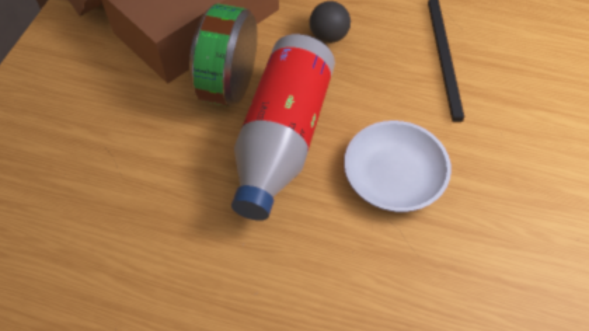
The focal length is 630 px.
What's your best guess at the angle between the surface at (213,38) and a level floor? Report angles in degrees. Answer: Roughly 23°
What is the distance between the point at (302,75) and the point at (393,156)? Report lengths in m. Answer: Roughly 0.103 metres
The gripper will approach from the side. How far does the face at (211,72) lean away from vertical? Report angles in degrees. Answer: Roughly 29°
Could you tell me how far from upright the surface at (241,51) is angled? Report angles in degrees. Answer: Roughly 0°
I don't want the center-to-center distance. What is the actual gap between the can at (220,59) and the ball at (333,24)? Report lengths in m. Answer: Roughly 0.054 metres
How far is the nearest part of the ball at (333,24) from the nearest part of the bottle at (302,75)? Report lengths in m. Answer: Roughly 0.036 metres
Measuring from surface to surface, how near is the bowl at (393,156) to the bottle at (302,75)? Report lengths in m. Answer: Roughly 0.030 metres
